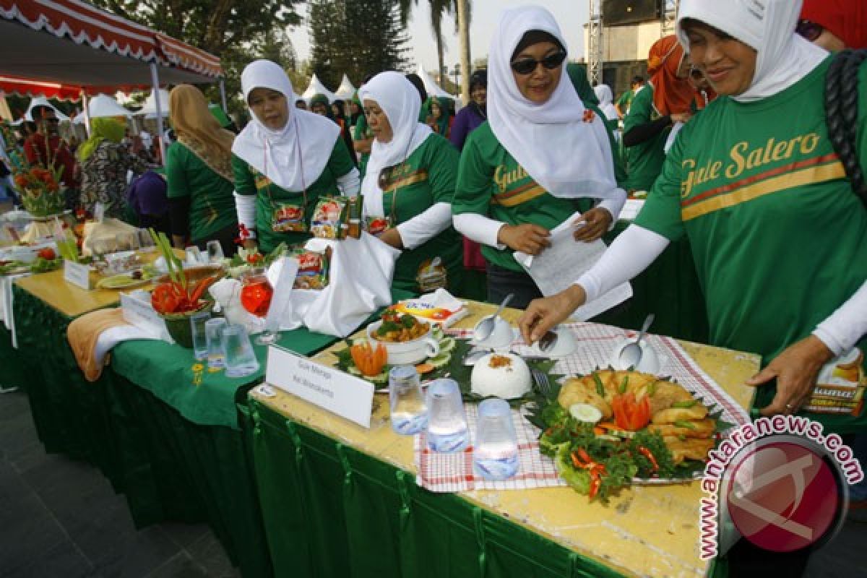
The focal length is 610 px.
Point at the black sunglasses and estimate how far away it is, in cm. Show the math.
Pixel: (533, 63)
Opposite edges: (511, 68), (565, 57)
Size in pixels = sqrt((565 - 511)^2 + (68 - 57)^2) = 55 px
Real size: about 13.9 cm
Depth = focal length * real size / size in pixels = 610 * 13.9 / 55 = 154.2 cm
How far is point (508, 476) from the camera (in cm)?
97.3
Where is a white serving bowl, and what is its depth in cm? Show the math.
Pixel: (407, 347)
Opposite edges: (368, 337), (438, 352)
Size in pixels = sqrt((438 - 368)^2 + (352 - 337)^2) = 72 px
Real size: about 15.7 cm
Depth = focal length * real size / size in pixels = 610 * 15.7 / 72 = 133.0 cm
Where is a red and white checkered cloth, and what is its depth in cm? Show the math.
Pixel: (526, 433)
Opposite edges: (417, 474), (690, 360)
Size in pixels = sqrt((690 - 417)^2 + (474 - 360)^2) = 296 px
Real size: about 53.8 cm
Depth = focal length * real size / size in pixels = 610 * 53.8 / 296 = 110.9 cm
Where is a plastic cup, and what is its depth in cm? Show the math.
Pixel: (495, 441)
Opposite edges: (494, 398), (495, 479)
Size in pixels = sqrt((495 - 494)^2 + (479 - 398)^2) = 81 px
Real size: about 13.1 cm
Depth = focal length * real size / size in pixels = 610 * 13.1 / 81 = 98.7 cm
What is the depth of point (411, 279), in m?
2.140
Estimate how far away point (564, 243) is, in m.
1.630
